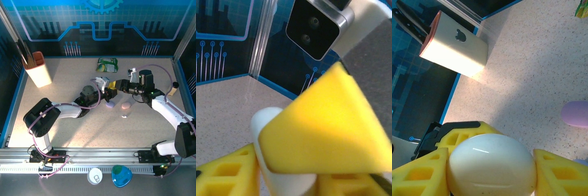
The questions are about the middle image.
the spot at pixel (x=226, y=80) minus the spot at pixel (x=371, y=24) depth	48 centimeters
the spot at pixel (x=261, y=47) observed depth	69 centimeters
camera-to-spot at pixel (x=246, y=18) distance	59 centimeters
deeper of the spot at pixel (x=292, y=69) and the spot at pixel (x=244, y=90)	the spot at pixel (x=292, y=69)
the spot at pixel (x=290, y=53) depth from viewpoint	66 centimeters
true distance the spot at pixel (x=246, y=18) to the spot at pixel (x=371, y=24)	59 centimeters
